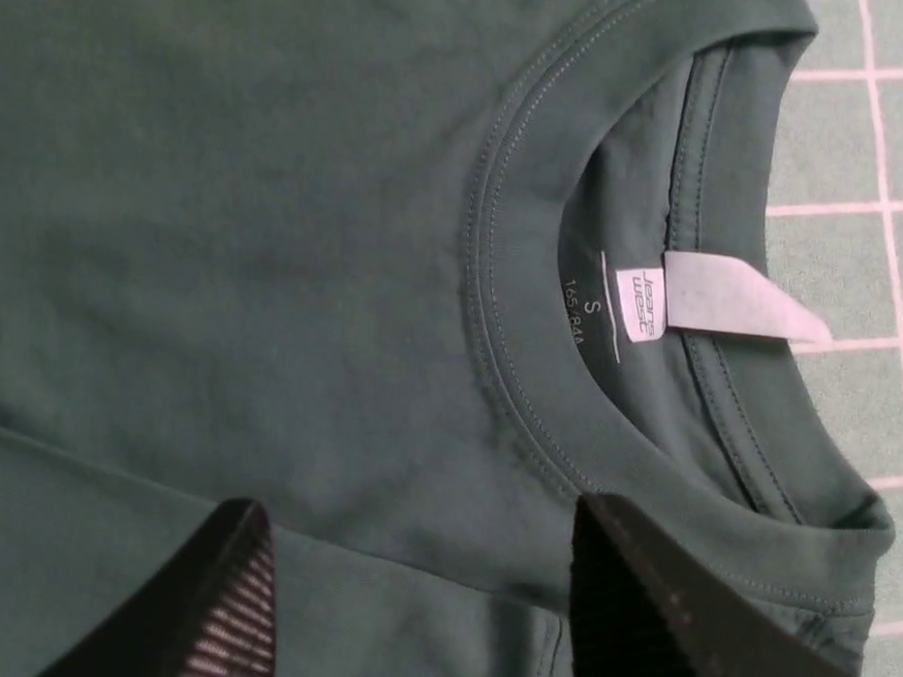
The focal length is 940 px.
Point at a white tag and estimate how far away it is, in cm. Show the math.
Location: (726, 301)
Edges: (743, 333), (751, 267)
Size in the image = sqrt((751 - 743)^2 + (333 - 267)^2) = 66 px
True size ≈ 1.9 cm
Depth = focal length * true size / size in the image = 940 * 1.9 / 66 = 27.1 cm
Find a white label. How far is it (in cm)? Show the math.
Location: (639, 280)
Edges: (639, 269), (645, 340)
Size in the image = sqrt((645 - 639)^2 + (340 - 269)^2) = 71 px
True size ≈ 2.0 cm
Depth = focal length * true size / size in the image = 940 * 2.0 / 71 = 26.5 cm
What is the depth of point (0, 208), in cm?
24.0
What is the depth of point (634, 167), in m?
0.262
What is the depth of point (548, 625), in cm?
24.5
